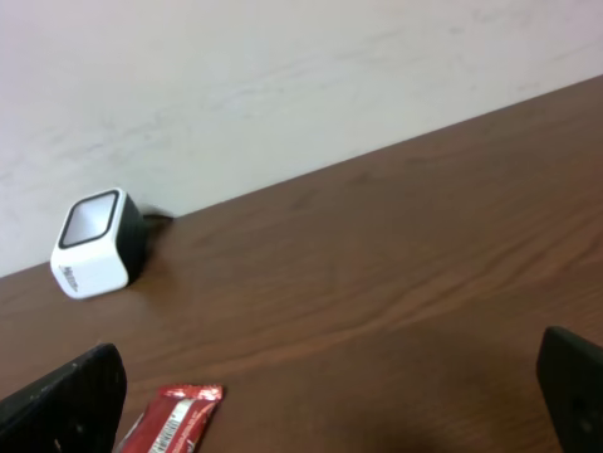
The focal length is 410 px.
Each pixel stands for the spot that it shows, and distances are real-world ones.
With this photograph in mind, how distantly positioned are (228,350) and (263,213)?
230 mm

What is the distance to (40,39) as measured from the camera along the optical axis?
0.499m

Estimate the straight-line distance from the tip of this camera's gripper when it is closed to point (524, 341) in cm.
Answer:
23.1

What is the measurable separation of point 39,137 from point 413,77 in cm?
51.1

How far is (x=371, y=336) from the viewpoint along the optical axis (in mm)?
315

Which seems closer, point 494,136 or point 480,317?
point 480,317

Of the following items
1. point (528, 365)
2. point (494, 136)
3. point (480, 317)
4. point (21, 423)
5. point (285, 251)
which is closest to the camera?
point (21, 423)

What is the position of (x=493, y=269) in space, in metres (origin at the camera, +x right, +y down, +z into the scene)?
(0.160, 0.036, 0.331)

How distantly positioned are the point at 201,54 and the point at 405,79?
27.1cm

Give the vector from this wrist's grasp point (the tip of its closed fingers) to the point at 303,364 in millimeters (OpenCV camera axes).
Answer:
(-2, 71, 220)

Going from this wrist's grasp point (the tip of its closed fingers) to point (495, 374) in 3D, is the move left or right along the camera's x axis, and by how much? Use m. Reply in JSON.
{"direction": "right", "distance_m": 0.121}

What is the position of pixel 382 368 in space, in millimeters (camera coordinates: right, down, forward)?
(58, 101, 288)

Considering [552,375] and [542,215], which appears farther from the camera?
[542,215]

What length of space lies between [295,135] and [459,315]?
36.1cm

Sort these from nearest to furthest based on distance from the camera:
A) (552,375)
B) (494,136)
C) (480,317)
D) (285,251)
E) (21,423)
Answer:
1. (21,423)
2. (552,375)
3. (480,317)
4. (285,251)
5. (494,136)

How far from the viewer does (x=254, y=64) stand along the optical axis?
1.734 ft

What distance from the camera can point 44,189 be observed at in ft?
1.944

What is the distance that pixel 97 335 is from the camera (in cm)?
43.4

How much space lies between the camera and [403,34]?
1.714ft

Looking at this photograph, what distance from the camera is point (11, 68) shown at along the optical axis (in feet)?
1.682

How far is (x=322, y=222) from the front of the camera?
480 millimetres

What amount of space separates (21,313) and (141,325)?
213 mm

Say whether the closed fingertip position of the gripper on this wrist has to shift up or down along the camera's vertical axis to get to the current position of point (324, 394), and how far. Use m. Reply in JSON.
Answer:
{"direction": "down", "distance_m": 0.083}

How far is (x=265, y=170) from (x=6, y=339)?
377 millimetres

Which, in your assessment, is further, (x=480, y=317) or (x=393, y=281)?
(x=393, y=281)

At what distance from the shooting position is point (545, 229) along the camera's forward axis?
349 millimetres

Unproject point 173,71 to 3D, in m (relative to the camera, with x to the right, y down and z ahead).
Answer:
(-0.162, -0.198, 0.526)
